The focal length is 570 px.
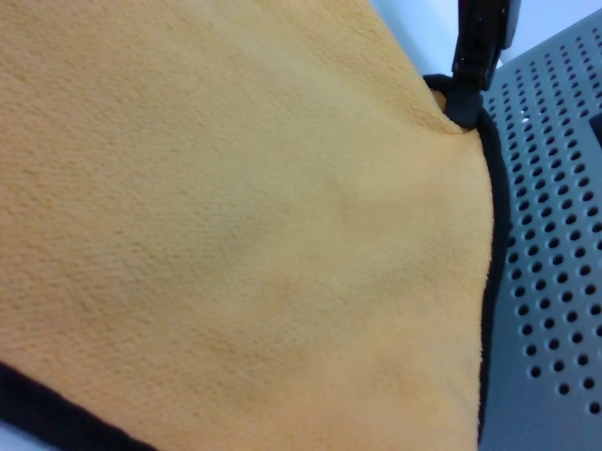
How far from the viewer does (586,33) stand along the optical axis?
35.3 centimetres

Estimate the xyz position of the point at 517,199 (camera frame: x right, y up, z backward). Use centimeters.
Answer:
(10.9, 1.4, -29.7)

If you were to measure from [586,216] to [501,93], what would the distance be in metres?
0.13

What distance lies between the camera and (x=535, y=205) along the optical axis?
11.30 inches

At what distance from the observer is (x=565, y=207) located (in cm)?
28.1

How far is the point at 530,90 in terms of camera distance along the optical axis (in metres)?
0.35

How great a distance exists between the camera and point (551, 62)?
35.7cm

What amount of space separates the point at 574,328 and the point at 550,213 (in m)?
0.07

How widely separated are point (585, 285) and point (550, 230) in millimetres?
42

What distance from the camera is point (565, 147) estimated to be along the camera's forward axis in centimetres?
30.1

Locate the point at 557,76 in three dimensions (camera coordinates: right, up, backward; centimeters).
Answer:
(14.9, 9.0, -34.4)

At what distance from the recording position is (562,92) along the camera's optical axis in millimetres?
331

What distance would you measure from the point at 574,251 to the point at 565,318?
3.4 centimetres

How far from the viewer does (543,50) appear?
37.2cm

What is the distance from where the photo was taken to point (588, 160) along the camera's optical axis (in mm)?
285

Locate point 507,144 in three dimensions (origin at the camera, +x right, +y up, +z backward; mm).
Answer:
(115, 48, -330)
